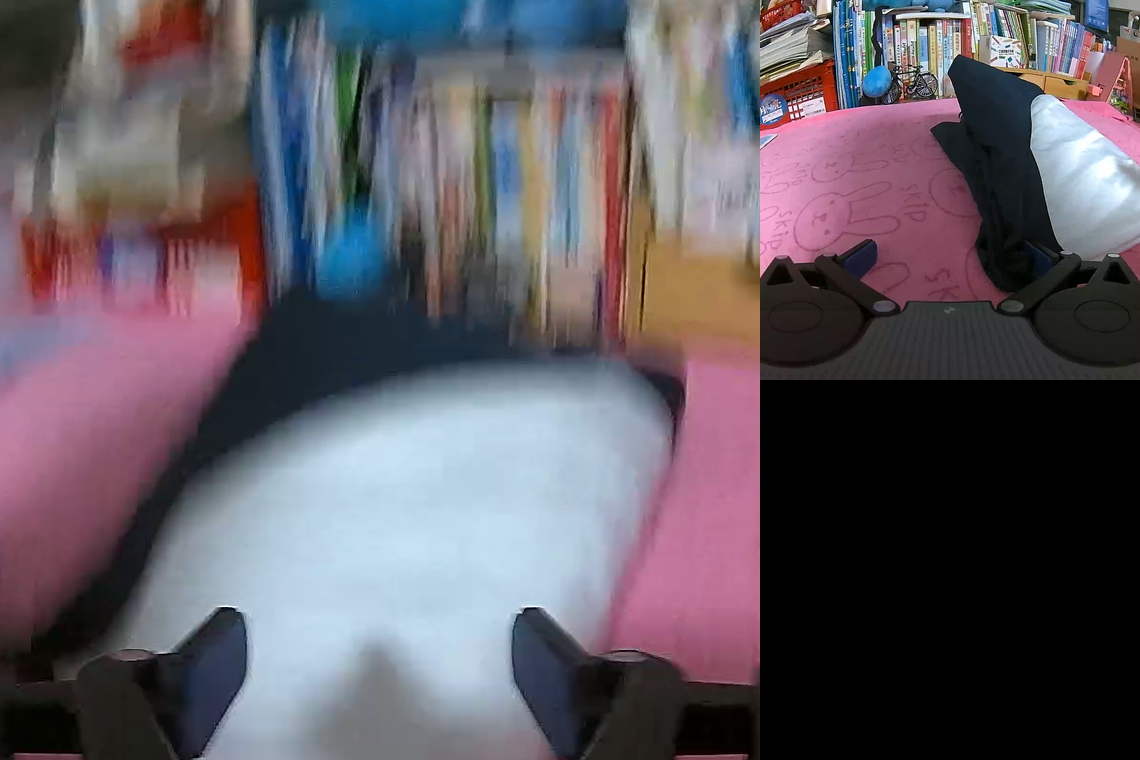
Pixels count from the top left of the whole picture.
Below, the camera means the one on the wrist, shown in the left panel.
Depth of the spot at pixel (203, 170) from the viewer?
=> 65.3 centimeters
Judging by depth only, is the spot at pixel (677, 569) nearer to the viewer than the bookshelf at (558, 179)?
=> yes
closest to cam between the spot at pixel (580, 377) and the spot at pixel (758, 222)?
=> the spot at pixel (580, 377)
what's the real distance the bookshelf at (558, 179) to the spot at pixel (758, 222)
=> 18.6 centimeters
